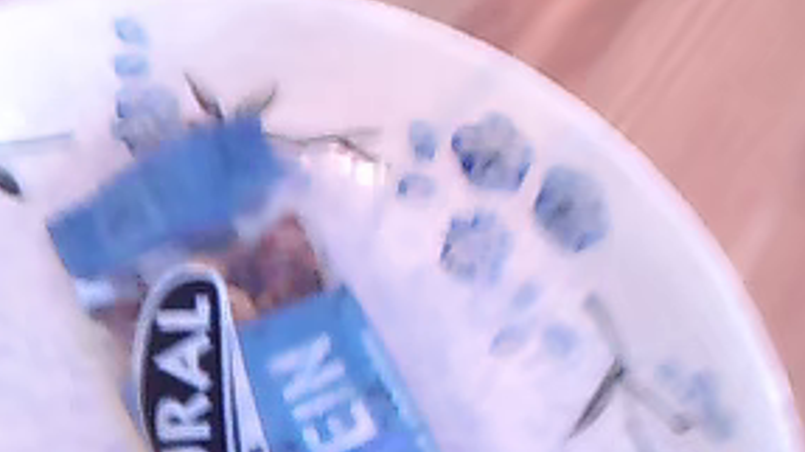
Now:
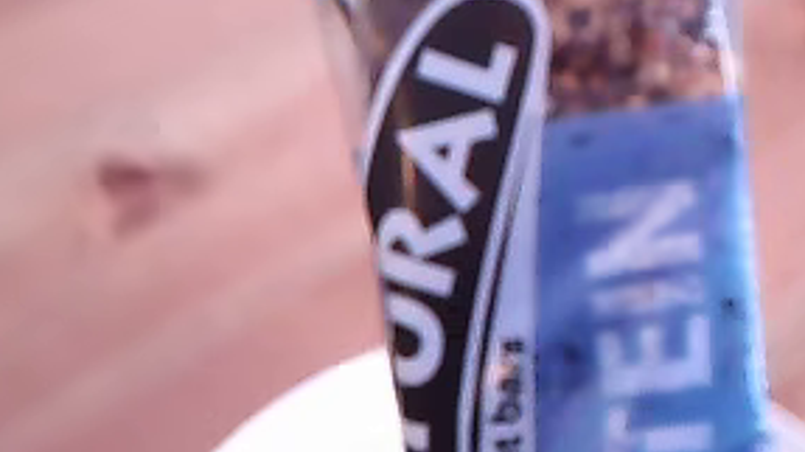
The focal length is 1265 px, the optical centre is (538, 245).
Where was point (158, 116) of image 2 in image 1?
out of view
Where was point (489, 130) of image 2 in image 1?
moved
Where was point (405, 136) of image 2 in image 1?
moved
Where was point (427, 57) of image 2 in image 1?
moved
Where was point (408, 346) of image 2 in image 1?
moved
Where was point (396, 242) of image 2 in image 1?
moved
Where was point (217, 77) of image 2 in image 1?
out of view
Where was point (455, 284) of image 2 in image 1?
moved
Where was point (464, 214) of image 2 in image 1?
moved
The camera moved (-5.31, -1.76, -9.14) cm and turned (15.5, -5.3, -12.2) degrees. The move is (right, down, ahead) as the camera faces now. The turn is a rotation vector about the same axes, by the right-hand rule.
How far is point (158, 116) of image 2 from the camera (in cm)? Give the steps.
In image 1: out of view, so can't triangulate
Estimated depth ≈ 39.0 cm
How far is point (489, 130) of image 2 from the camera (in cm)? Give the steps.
In image 1: it moved, so can't triangulate
Estimated depth ≈ 11.1 cm
